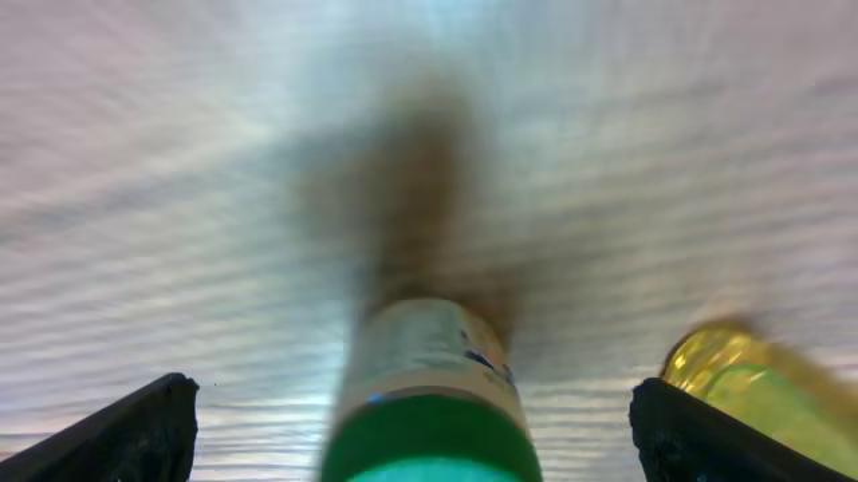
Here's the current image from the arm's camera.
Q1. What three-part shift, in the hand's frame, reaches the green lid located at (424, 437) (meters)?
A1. 0.000 m to the right, 0.014 m down, 0.002 m forward

